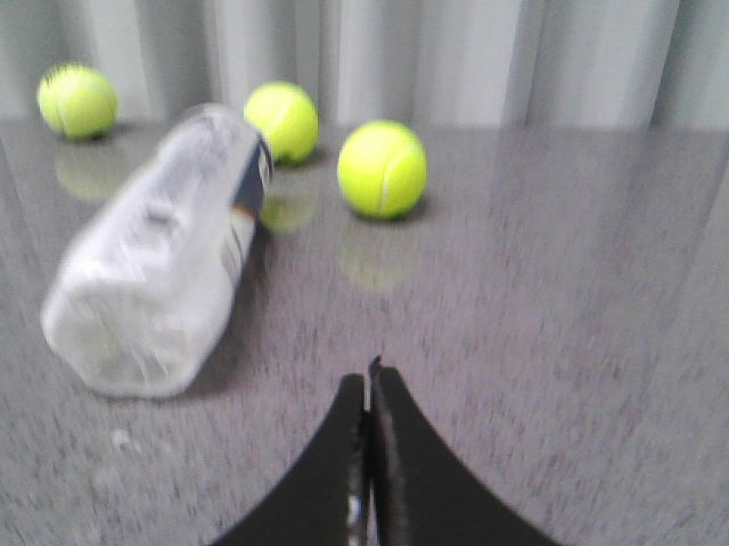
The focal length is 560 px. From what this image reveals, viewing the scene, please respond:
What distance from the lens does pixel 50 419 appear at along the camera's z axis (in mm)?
245

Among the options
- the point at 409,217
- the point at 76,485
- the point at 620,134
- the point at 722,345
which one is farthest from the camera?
the point at 620,134

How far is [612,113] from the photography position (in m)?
0.655

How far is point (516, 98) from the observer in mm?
650

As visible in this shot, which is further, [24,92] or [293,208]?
[24,92]

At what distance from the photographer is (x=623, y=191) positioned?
1.646ft

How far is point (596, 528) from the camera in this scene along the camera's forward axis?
210 mm

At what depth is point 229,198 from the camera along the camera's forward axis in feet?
0.987

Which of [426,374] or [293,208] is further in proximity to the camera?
[293,208]

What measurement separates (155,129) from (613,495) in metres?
0.555

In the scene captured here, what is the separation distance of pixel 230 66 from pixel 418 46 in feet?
0.689

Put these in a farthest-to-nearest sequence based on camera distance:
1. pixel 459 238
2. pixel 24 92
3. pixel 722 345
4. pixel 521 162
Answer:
pixel 24 92, pixel 521 162, pixel 459 238, pixel 722 345

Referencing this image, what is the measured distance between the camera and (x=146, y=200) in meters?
0.268

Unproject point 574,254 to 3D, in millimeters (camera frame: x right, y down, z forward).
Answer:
(149, -4, 394)

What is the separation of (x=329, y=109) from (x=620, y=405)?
496 millimetres

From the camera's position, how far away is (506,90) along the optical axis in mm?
630

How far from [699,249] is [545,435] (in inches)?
9.57

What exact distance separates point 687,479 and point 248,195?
0.252 m

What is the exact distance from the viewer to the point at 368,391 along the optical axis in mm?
158

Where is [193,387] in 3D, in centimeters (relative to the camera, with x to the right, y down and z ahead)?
(-7.9, 6.0, 26.5)

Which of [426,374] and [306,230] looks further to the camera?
[306,230]

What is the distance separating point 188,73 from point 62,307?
461mm

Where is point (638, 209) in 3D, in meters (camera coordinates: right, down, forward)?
(0.229, -0.041, 0.467)
